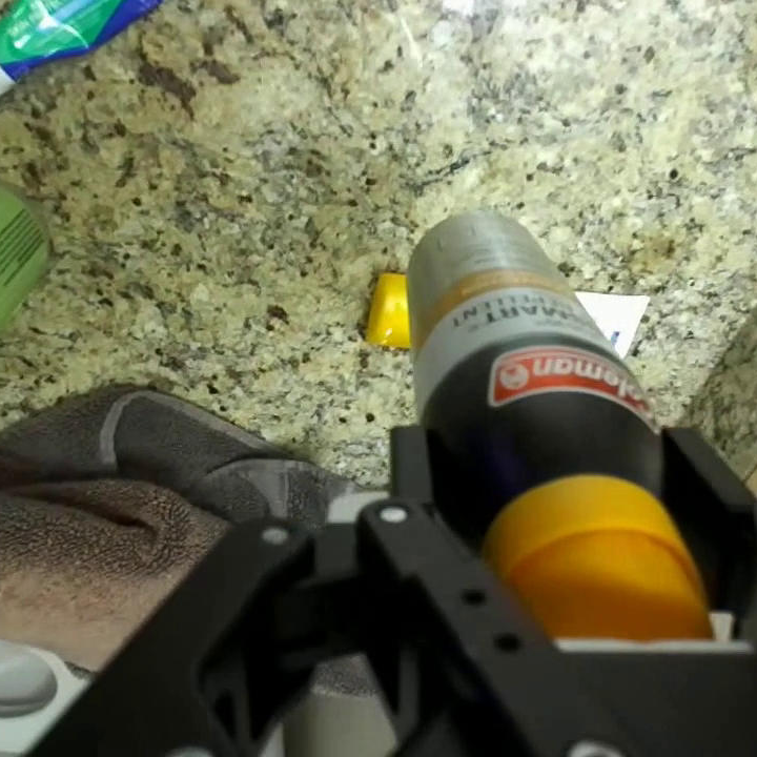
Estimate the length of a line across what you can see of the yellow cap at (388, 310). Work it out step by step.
Actual size: about 4.0 cm
Endpoints: (388, 273), (388, 346)
Apparent size = 346 - 273 = 73 px
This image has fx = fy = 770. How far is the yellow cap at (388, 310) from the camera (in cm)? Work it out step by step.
Depth = focal length * actual size / apparent size = 770 * 4.0 / 73 = 42.2 cm
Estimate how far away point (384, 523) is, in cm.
12.1
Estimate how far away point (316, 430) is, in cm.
49.5
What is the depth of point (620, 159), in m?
0.415
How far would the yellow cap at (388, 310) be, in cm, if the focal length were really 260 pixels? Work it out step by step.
Depth = focal length * actual size / apparent size = 260 * 4.0 / 73 = 14.2 cm
